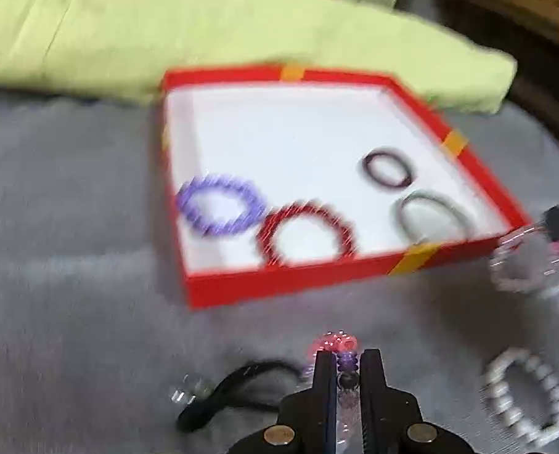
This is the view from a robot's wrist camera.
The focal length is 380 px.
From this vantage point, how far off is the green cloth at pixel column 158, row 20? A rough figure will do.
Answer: 0.34 metres
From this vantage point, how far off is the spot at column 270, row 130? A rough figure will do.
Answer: 0.33 metres
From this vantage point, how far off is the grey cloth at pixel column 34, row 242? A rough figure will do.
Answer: 0.21 metres
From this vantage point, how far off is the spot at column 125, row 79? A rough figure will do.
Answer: 0.34 metres
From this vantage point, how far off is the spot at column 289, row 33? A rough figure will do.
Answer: 0.40 metres
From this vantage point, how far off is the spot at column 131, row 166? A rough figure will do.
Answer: 0.29 metres
